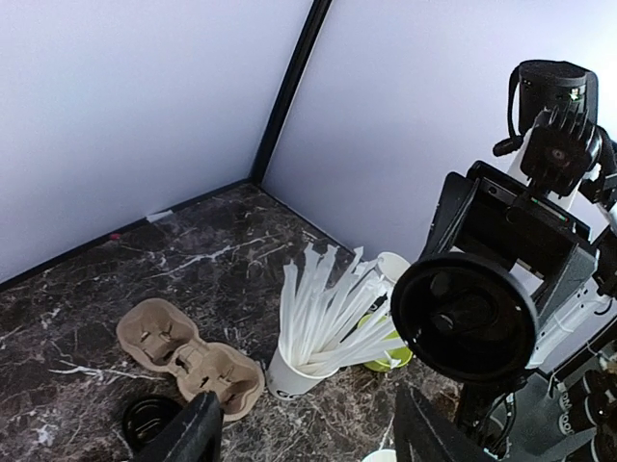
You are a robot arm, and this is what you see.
(1) If the black lid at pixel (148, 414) and the cup traded places in a tray, with the cup moving to where the black lid is, which way in the image would the cup move, right or left?
Solution: Left.
(2) Looking through the wrist camera, on which side of the gripper would you not find the black lid: left or right?
Solution: Right.
